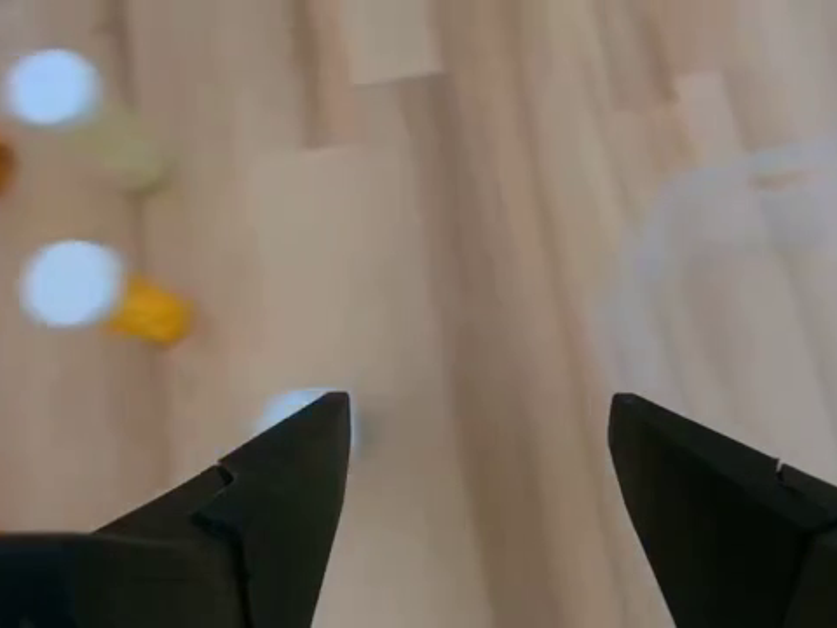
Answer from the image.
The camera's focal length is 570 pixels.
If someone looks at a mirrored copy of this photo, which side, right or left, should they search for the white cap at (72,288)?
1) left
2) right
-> 2) right
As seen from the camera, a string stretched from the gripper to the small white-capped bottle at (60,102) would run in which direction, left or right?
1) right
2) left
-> 2) left
